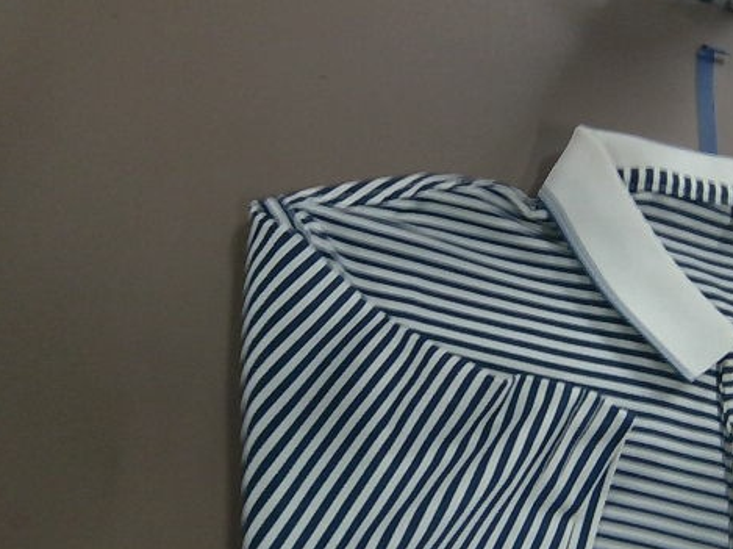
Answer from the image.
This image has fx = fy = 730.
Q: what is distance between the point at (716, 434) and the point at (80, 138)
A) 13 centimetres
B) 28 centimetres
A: B
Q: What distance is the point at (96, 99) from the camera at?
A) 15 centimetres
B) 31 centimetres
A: B
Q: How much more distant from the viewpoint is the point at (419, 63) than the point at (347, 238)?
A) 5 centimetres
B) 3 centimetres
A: A
